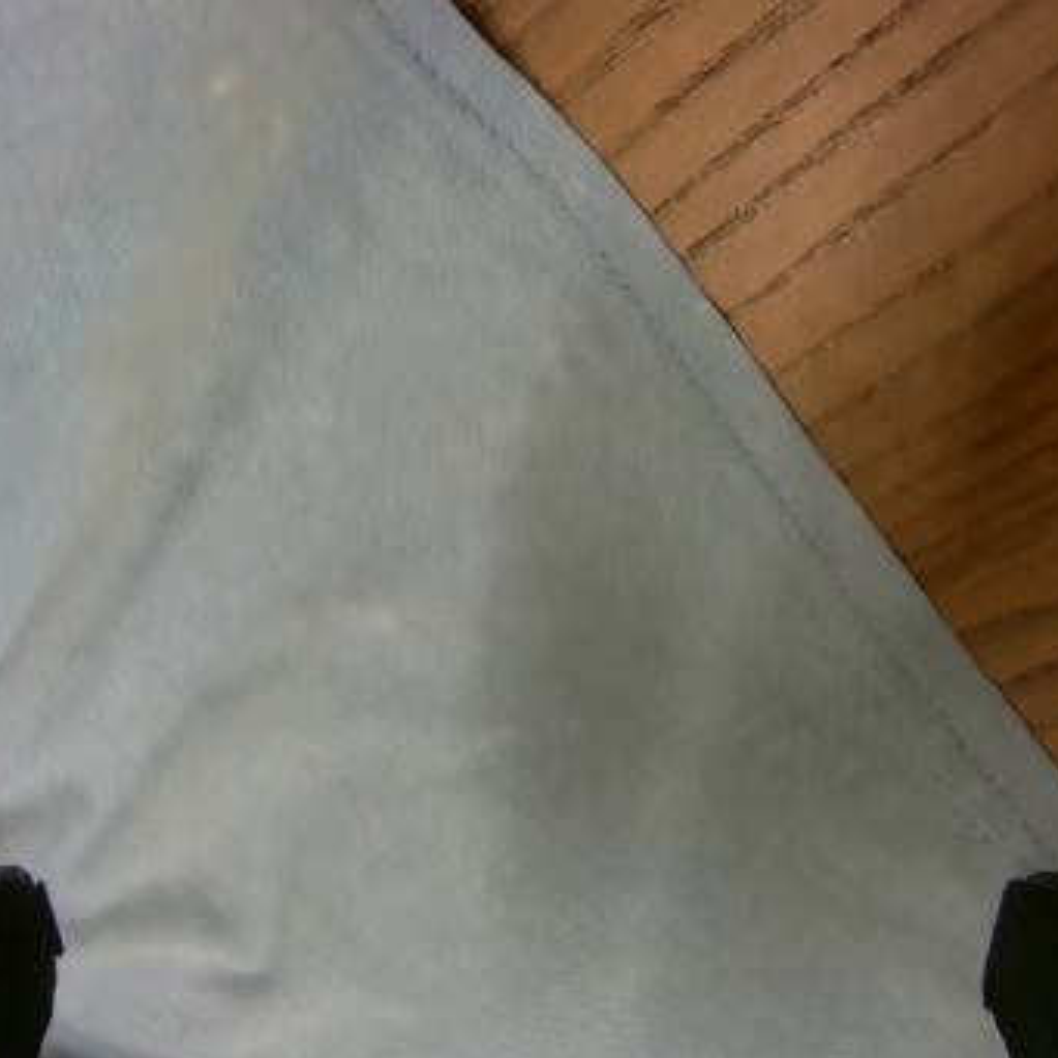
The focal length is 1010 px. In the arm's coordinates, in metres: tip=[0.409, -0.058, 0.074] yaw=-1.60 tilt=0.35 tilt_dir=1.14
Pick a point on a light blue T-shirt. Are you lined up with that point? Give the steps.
Light blue T-shirt: at (224, 560)
Spot straight below the gripper: (679, 629)
Gap right in the image ≈ -0.090 m
Gap up in the image ≈ 0.002 m
Image right, in the arm's axes = (cos(yaw), sin(yaw)) = (cos(-1.60), sin(-1.60)) = (-0.029, -1.000)
Image up, in the arm's axes = (-sin(yaw), cos(yaw)) = (1.000, -0.029)
Move = gap right × image right + gap up × image up = -0.090 × (-0.029, -1.000) + 0.002 × (1.000, -0.029) = (0.005, 0.090) m
New position = tip + move = (0.409, -0.058) + (0.005, 0.090) = (0.414, 0.032) m
Length of the move = √(0.005² + 0.090²) = 0.090 m
Lined up (within 0.02 m)? 0.090 ≥ 0.02, so no
